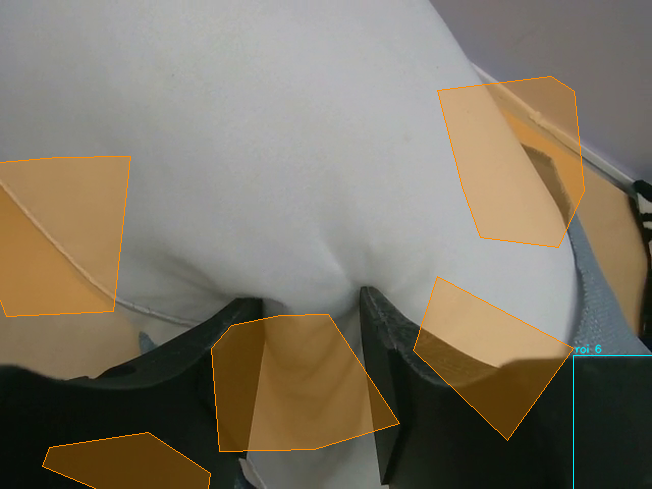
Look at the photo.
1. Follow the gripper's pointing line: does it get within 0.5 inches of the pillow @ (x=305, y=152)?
No.
